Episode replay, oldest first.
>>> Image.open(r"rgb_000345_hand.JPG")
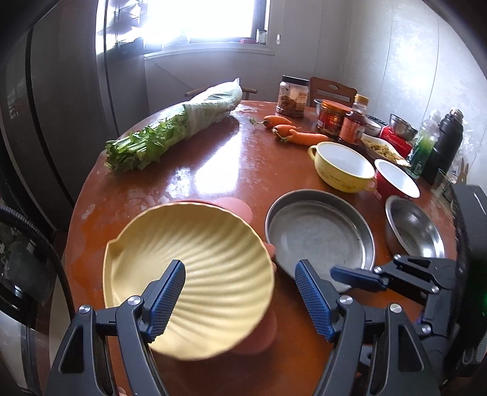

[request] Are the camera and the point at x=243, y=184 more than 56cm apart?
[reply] no
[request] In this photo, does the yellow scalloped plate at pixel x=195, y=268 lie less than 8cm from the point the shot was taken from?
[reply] no
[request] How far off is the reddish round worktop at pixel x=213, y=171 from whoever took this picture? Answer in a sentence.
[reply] The reddish round worktop at pixel x=213, y=171 sits 29.5cm from the camera.
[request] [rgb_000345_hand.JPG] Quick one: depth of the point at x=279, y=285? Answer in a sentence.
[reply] From where the picture was taken, the point at x=279, y=285 is about 17.3cm away.
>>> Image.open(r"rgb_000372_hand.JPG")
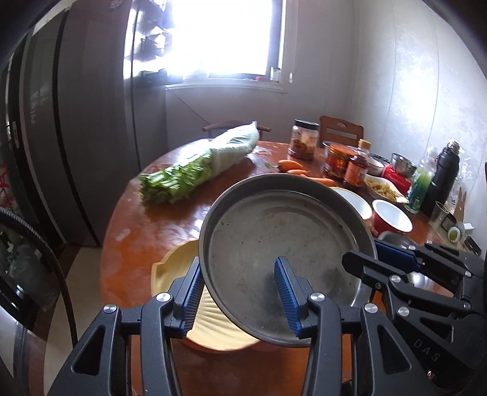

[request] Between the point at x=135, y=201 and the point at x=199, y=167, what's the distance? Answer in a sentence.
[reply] The direct distance between the point at x=135, y=201 and the point at x=199, y=167 works out to 15.7cm.
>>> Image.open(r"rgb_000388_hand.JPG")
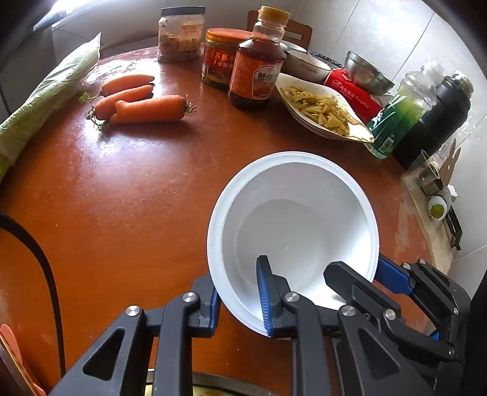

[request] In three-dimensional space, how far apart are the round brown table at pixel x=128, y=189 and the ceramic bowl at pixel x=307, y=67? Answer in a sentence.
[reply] The round brown table at pixel x=128, y=189 and the ceramic bowl at pixel x=307, y=67 are 39.8cm apart.
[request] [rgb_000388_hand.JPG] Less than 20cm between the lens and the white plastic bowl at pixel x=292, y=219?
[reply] yes
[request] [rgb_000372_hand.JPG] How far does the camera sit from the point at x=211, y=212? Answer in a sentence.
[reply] The camera sees the point at x=211, y=212 at a depth of 13.4cm.
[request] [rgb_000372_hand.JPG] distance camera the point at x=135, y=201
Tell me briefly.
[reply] The point at x=135, y=201 is at a depth of 35.5cm.
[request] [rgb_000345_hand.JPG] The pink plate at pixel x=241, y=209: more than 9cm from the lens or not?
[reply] yes
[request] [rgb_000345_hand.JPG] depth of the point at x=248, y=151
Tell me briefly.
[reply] The point at x=248, y=151 appears at a camera distance of 34.6cm.
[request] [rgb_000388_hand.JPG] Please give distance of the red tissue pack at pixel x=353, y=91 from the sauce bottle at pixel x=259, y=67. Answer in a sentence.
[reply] Going straight from the red tissue pack at pixel x=353, y=91 to the sauce bottle at pixel x=259, y=67 covers 22.9cm.
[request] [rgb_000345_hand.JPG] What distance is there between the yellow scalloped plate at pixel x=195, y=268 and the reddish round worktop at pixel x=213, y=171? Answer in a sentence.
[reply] A string stretched from the yellow scalloped plate at pixel x=195, y=268 to the reddish round worktop at pixel x=213, y=171 would measure 17.8cm.
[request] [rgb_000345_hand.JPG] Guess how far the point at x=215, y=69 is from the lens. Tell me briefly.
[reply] The point at x=215, y=69 sits 102.9cm from the camera.
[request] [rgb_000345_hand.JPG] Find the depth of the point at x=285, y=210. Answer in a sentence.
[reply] The image puts the point at x=285, y=210 at a depth of 22.5cm.
